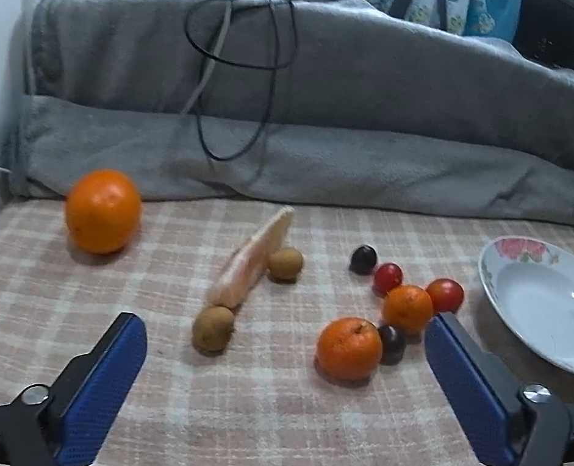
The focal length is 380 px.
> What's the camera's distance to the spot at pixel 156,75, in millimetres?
350 mm.
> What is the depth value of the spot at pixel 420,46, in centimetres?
35.0 cm.
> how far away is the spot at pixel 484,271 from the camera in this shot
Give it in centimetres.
27.8 cm.
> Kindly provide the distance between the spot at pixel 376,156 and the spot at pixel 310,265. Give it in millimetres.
147 mm.
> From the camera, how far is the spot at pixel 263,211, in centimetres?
36.4 cm.
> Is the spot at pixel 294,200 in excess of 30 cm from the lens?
Yes.
